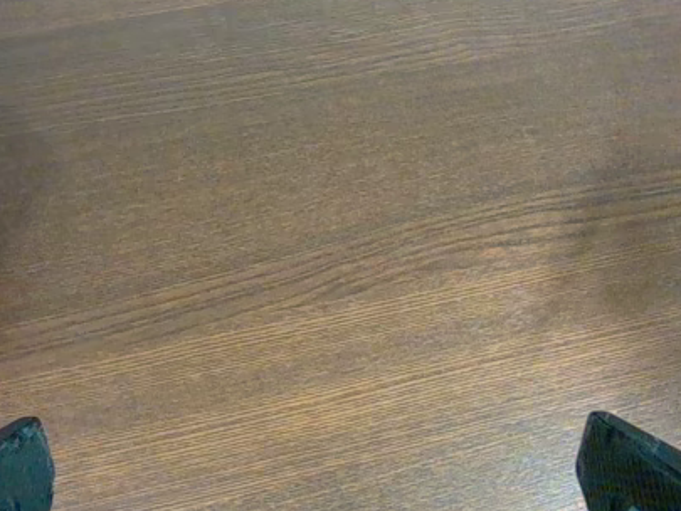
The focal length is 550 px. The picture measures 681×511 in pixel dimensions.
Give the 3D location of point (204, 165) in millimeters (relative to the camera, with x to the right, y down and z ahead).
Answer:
(-98, -65, 389)

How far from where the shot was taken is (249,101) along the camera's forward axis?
0.415 m

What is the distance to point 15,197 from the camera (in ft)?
1.213

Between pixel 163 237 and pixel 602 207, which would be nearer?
pixel 163 237

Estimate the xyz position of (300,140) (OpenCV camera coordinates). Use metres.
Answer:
(-0.030, -0.085, 0.403)

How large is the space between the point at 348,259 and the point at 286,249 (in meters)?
0.042

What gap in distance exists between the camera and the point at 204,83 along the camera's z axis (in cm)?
41.9

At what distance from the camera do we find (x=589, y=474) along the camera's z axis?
0.095m

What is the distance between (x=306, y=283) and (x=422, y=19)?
0.256m

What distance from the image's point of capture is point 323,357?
0.339 meters

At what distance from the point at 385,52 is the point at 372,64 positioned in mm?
17

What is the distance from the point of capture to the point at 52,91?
0.407 m

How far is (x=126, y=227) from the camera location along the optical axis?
36.5 centimetres

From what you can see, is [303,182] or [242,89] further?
[242,89]

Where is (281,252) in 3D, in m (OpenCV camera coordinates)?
(-0.040, -0.002, 0.364)

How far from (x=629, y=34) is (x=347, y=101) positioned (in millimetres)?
253

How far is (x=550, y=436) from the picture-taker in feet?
1.077

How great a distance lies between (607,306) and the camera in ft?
1.193

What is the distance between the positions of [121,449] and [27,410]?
0.062 m

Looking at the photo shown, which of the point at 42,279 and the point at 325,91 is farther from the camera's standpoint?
the point at 325,91

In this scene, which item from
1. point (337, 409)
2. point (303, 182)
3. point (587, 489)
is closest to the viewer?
point (587, 489)

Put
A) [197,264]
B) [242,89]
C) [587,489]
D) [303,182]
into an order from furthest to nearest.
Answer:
[242,89], [303,182], [197,264], [587,489]

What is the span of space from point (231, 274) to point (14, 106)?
8.66 inches
